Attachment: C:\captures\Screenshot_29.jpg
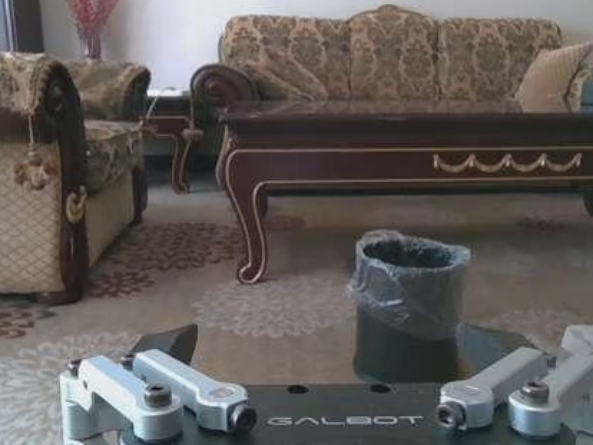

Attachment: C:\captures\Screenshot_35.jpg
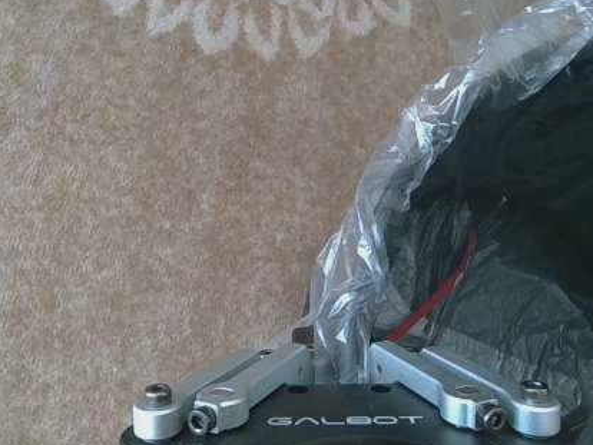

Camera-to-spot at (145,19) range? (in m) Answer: 0.47 m
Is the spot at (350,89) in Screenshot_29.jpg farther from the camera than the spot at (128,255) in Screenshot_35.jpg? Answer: yes
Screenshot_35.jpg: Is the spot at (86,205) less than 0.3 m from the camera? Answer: no
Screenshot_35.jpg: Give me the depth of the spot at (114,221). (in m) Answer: 0.43 m
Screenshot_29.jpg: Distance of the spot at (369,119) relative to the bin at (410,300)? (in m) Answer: 0.66 m
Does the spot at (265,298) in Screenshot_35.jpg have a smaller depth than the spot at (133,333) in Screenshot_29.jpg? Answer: yes
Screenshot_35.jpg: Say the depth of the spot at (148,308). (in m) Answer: 0.43 m
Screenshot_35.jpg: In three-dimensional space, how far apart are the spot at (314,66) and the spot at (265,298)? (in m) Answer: 0.21 m
